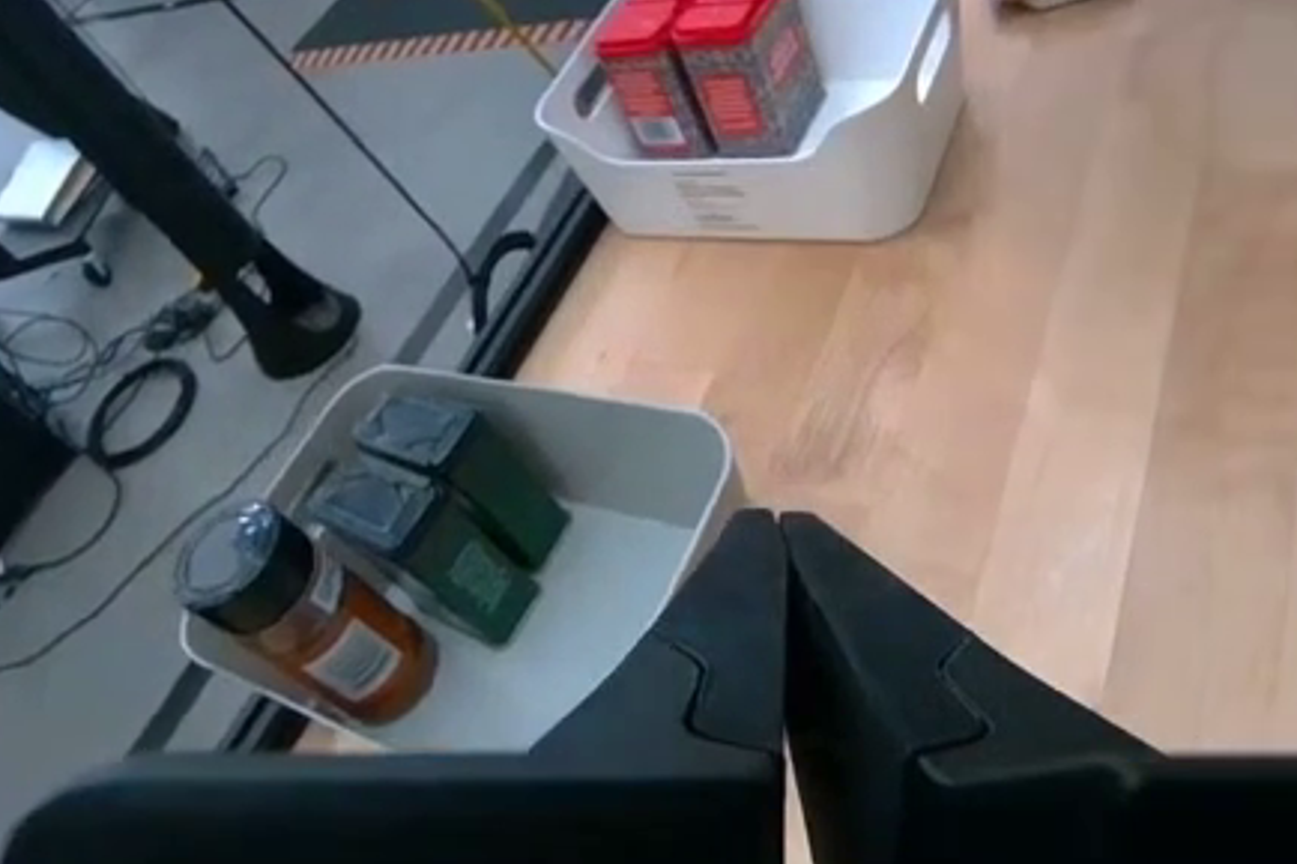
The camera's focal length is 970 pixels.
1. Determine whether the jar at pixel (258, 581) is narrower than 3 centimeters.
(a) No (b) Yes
a
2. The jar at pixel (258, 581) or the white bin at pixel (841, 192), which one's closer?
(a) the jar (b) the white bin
a
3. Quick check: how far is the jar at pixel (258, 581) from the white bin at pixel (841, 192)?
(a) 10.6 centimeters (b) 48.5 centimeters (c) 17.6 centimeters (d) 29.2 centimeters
d
